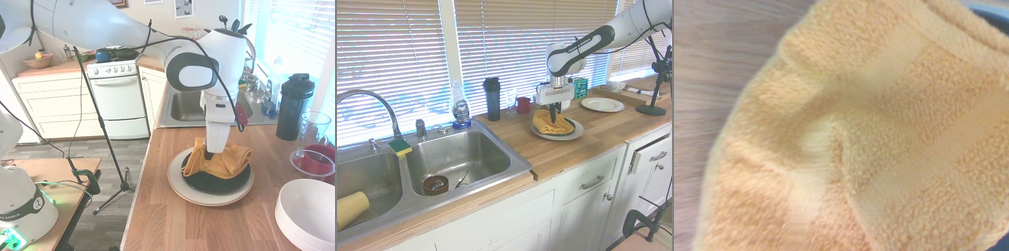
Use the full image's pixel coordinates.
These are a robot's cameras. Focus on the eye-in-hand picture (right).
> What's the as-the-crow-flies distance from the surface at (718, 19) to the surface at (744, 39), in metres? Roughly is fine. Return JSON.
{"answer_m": 0.02}
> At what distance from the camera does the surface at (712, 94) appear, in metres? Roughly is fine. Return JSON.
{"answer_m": 0.19}
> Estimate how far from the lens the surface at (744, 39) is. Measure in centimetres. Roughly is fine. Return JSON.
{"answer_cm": 19}
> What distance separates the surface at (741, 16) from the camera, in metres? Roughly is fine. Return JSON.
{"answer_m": 0.19}
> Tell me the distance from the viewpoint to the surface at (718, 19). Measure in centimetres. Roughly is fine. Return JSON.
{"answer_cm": 19}
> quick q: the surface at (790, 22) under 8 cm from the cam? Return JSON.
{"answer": false}
